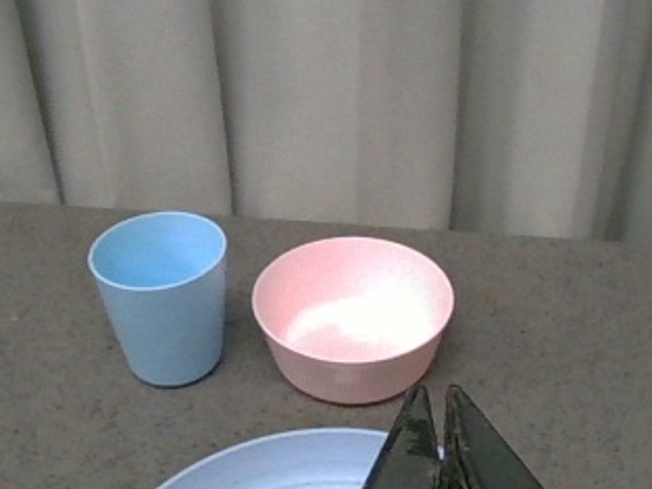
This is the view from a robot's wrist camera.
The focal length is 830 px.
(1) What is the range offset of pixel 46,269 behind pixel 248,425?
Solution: 0.128 m
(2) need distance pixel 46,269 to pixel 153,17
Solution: 0.195 m
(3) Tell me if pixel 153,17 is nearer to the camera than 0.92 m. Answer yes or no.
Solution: Yes
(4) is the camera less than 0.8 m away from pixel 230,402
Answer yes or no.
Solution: Yes
